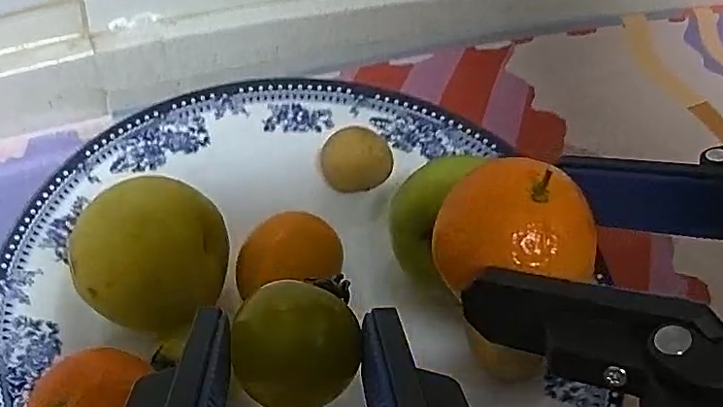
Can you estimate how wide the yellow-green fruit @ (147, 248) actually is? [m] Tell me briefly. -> I'd say 0.047 meters.
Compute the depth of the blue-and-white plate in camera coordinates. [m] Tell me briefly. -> 0.242 meters from the camera.
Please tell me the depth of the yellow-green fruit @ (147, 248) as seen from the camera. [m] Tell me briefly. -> It's 0.162 meters away.
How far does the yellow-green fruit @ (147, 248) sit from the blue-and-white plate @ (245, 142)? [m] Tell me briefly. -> Just about 0.089 meters.
